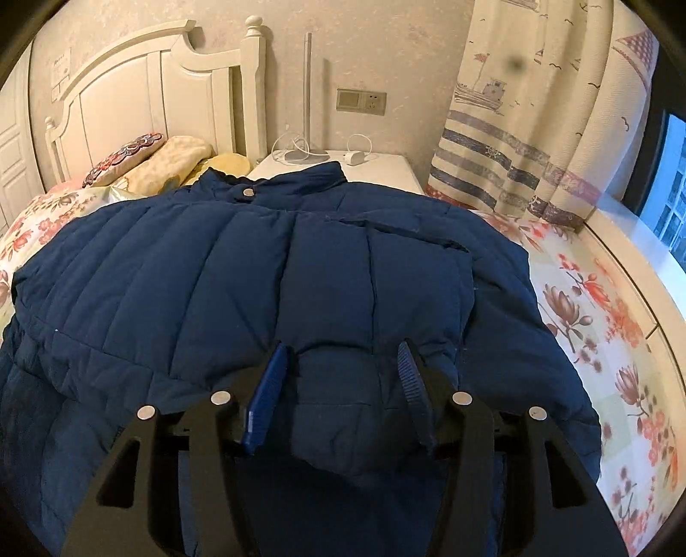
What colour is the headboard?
Cream or off-white
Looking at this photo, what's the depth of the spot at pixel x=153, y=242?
146 millimeters
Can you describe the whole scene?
A gripper's two black fingers reach toward a padded navy garment laid on a bed with flowered bedding. Behind it are a pale headboard, some pillows and a white surface with a cable on it. A patterned curtain hangs beside a window on the right.
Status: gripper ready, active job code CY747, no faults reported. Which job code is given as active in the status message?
CY747
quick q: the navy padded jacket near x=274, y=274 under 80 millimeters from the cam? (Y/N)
N
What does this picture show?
A quilted garment lies spread out on a bed in front of a two-fingered gripper.
